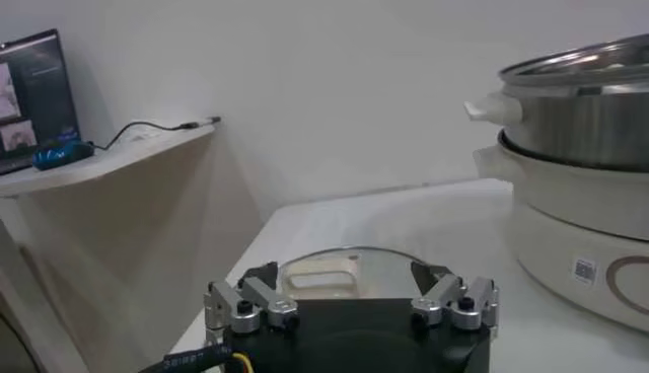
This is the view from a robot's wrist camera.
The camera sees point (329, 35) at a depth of 0.621 m.
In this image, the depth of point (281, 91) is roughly 0.671 m.
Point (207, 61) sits 0.675 m from the camera.
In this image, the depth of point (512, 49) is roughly 0.575 m.
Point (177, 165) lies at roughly 0.764 m from the camera.
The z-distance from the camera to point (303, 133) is 0.692 m.
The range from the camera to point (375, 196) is 0.691 m.
